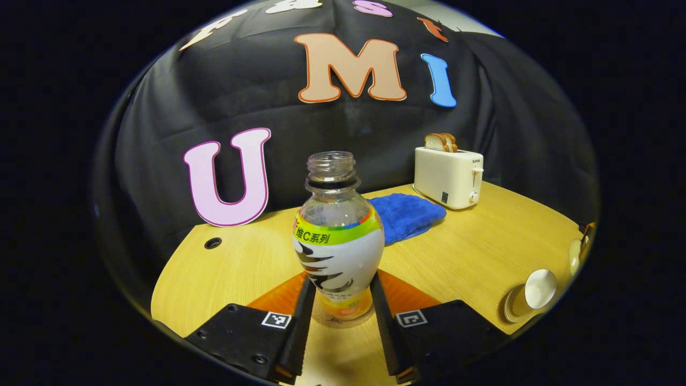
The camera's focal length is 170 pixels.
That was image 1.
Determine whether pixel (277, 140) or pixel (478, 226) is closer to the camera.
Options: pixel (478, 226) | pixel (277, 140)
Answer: pixel (478, 226)
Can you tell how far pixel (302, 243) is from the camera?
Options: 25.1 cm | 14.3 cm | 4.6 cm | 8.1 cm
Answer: 8.1 cm
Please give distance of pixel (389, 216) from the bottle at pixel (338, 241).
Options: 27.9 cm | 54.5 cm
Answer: 27.9 cm
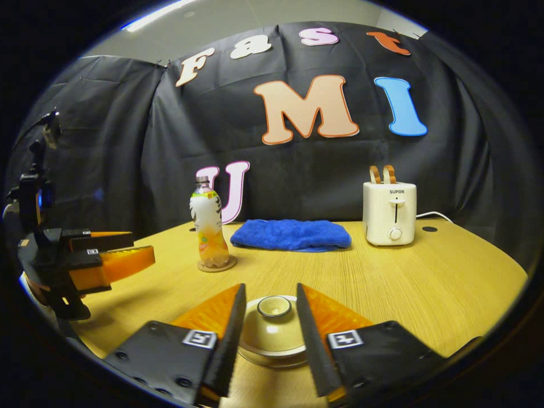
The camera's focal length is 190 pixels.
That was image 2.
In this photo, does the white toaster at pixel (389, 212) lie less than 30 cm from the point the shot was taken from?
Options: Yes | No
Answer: No
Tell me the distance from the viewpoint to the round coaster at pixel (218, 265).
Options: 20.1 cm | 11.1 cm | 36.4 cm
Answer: 36.4 cm
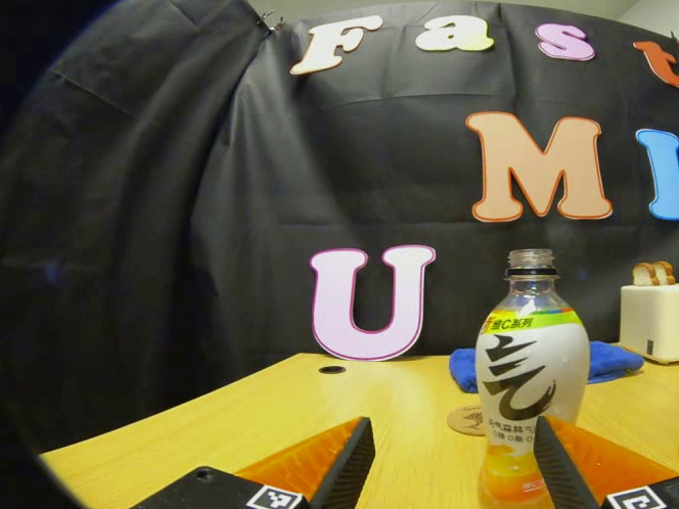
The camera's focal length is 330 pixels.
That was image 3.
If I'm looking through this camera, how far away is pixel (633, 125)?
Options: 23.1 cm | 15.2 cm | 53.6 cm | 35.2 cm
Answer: 53.6 cm
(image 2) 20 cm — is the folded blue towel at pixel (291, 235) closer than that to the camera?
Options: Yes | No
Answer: No
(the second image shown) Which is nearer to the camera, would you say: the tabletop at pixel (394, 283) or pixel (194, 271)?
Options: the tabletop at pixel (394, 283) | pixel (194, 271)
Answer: the tabletop at pixel (394, 283)
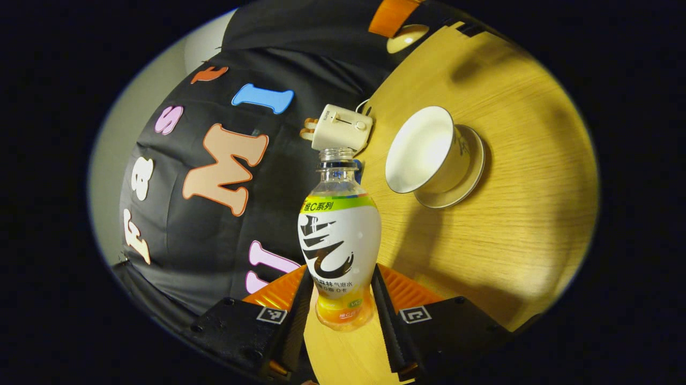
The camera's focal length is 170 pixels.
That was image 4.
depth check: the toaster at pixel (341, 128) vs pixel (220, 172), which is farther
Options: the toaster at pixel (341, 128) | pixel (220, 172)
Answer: pixel (220, 172)
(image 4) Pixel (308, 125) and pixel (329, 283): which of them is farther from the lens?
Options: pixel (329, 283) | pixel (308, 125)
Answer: pixel (308, 125)
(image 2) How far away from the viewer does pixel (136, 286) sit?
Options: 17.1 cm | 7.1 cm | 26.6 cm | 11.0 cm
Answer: 26.6 cm
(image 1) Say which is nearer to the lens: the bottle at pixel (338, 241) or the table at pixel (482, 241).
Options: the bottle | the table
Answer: the bottle
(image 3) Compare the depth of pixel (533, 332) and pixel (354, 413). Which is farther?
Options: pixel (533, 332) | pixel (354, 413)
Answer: pixel (354, 413)
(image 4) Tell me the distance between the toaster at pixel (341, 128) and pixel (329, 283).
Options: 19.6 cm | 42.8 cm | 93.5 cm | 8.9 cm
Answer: 42.8 cm
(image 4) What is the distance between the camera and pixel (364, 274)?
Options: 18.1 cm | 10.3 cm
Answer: 10.3 cm
